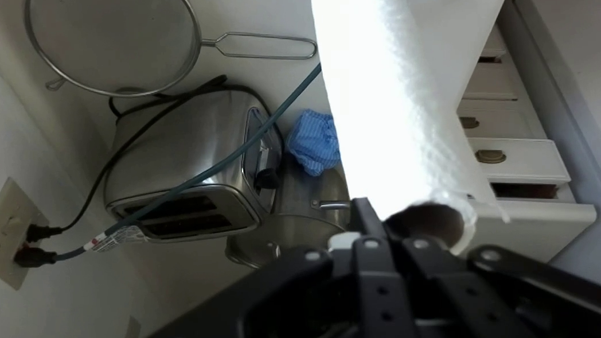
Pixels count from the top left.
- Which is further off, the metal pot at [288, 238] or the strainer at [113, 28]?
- the metal pot
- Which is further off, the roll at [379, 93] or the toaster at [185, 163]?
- the toaster
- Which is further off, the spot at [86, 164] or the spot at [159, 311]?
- the spot at [159, 311]
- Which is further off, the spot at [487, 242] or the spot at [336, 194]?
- the spot at [487, 242]
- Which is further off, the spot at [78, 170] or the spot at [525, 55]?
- the spot at [525, 55]
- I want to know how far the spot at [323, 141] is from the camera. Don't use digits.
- sixty-nine centimetres
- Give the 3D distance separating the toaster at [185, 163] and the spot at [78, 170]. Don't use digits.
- twenty-four centimetres
